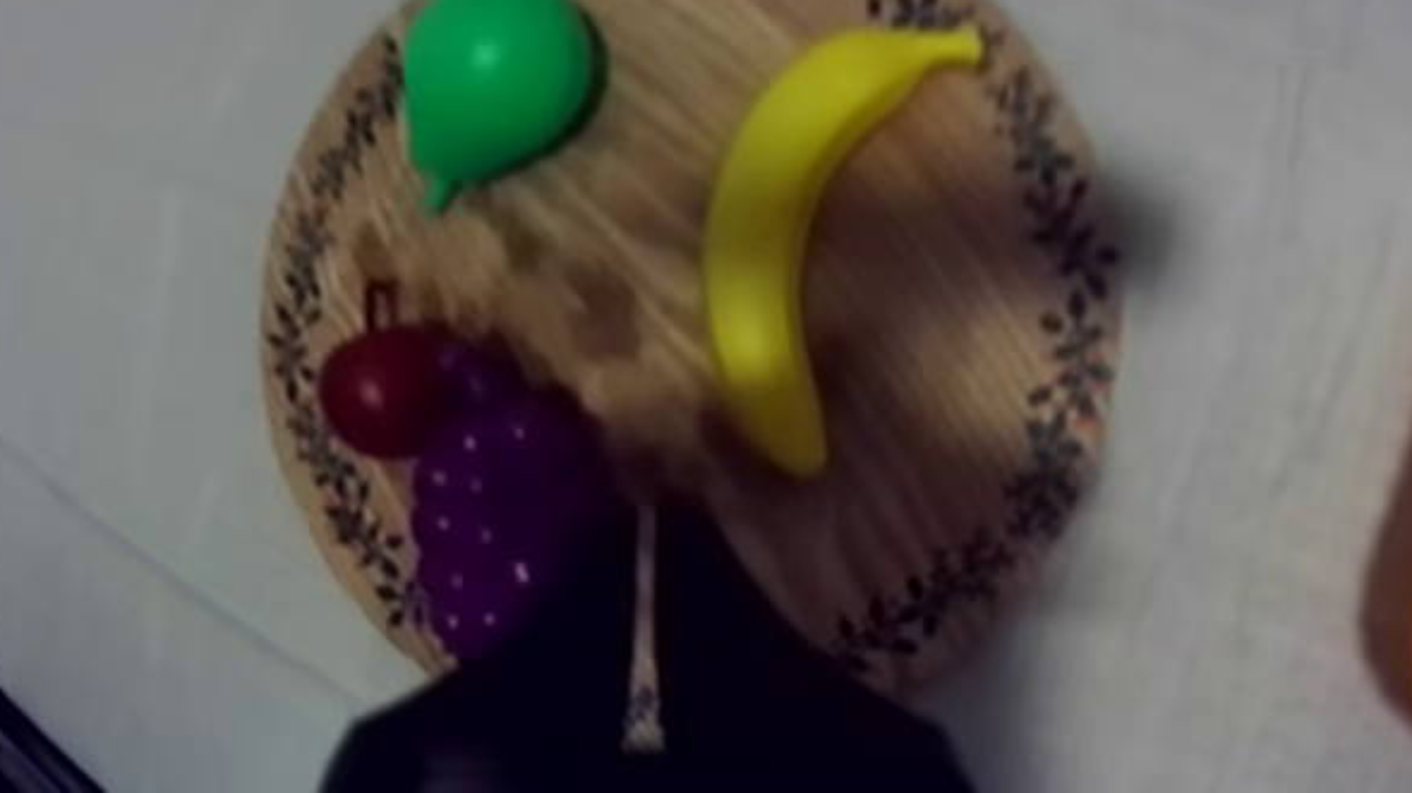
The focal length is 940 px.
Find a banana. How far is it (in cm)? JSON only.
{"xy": [847, 80], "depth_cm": 26.5}
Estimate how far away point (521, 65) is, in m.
0.28
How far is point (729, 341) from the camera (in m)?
0.27
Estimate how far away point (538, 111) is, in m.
0.29
